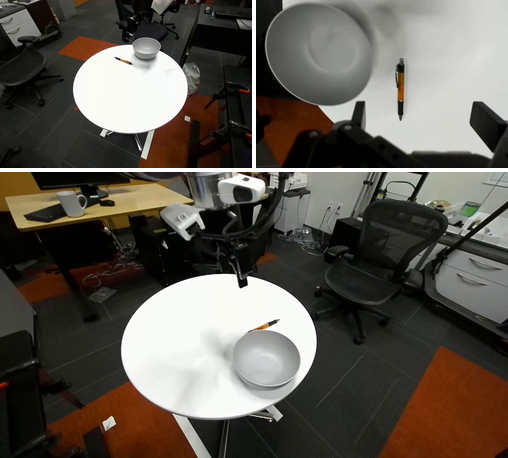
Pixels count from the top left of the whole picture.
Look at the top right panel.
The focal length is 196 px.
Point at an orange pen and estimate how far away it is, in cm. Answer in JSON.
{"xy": [400, 87], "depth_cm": 38.4}
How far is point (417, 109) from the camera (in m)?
0.418
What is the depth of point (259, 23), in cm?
110.1
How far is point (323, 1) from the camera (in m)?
0.324
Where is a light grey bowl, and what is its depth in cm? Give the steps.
Location: (323, 53)
Edges: (298, 97), (339, 9)
Size in the image = √((339 - 298)² + (97 - 9)²) = 97 px
Physical size ≈ 16.5 cm
Depth = focal length · physical size / size in the image = 196 · 16.5 / 97 = 33.3 cm
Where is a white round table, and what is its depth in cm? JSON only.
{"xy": [454, 56], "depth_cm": 35.7}
